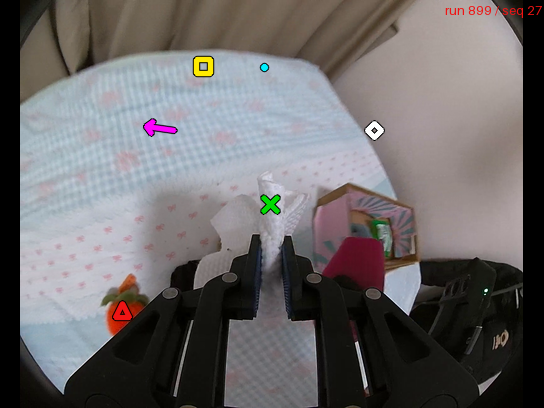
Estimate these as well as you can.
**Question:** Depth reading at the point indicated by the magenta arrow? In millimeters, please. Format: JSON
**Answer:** {"estimate_mm": 314}

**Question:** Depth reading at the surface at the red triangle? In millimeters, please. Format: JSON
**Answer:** {"estimate_mm": 190}

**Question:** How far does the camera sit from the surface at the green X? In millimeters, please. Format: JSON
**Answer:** {"estimate_mm": 127}

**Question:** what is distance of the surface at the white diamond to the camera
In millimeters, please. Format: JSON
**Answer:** {"estimate_mm": 770}

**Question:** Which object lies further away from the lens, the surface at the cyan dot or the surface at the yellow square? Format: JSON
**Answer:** {"estimate": "surface at the cyan dot"}

